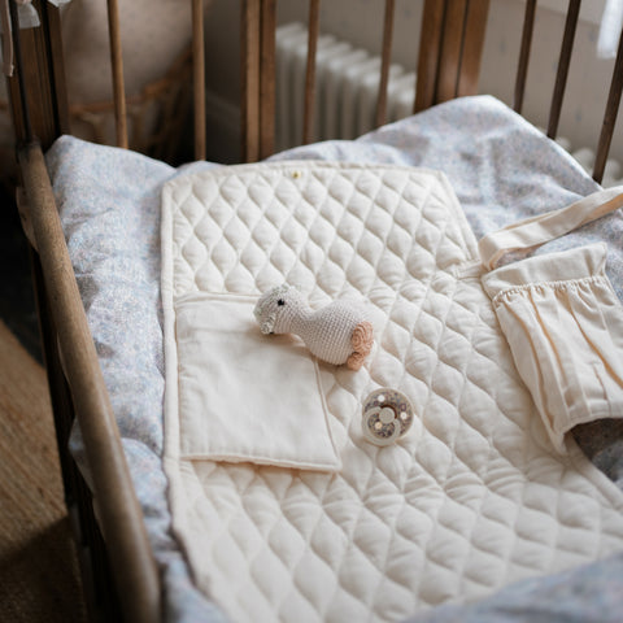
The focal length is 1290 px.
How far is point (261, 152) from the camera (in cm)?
127.0
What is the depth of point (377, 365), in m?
1.023
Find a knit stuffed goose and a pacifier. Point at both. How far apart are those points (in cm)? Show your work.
Knit stuffed goose: at (318, 326), depth ≈ 101.6 cm
Pacifier: at (386, 415), depth ≈ 96.4 cm
Offset across the image ≈ 8.3 cm
Depth offset = 101.6 - 96.4 = 5.2 cm
Straight-line distance = √(offset across the image² + depth offset²) = √(8.3² + 5.2²) = 9.8 cm
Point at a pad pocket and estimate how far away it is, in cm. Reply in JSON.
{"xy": [247, 390], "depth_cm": 99.3}
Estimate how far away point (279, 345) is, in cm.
104.0
